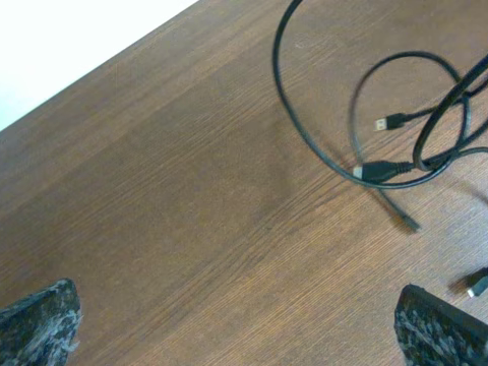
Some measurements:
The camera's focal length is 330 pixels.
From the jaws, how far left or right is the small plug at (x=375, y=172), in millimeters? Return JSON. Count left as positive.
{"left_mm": -169}
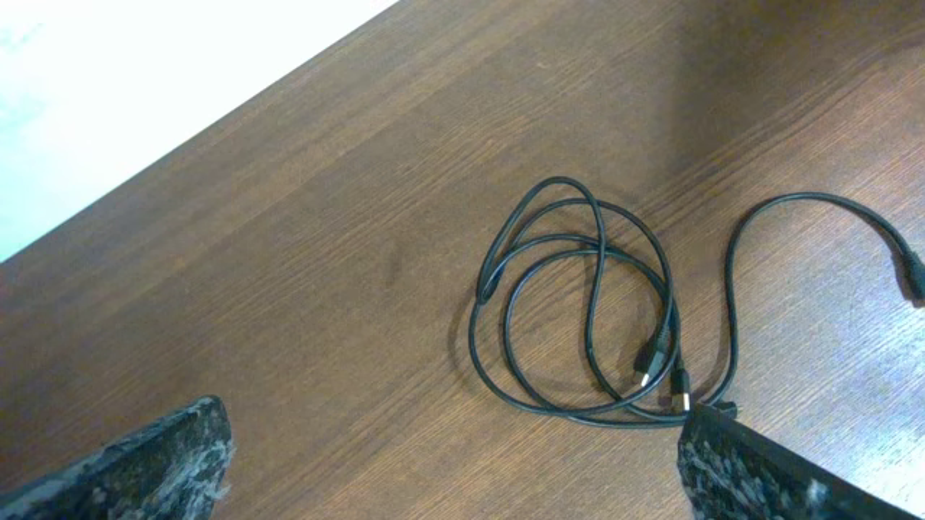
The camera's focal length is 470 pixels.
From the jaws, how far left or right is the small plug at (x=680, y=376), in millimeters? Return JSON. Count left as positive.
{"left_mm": -177}
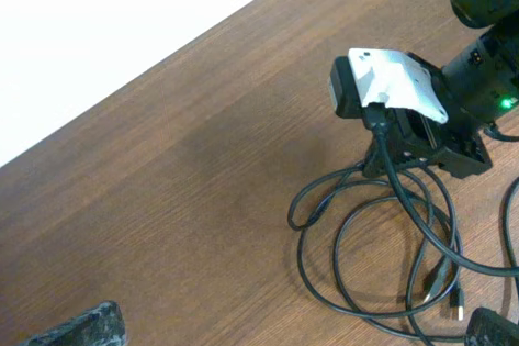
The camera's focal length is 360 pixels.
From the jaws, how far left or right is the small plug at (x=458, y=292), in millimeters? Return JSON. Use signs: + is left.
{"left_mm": -168}
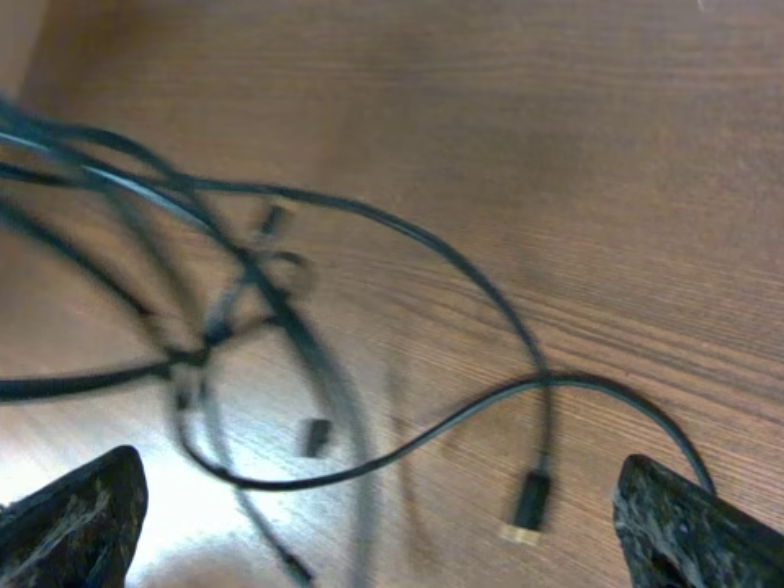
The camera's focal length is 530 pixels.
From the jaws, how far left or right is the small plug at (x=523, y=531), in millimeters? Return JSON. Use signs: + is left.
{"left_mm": -77}
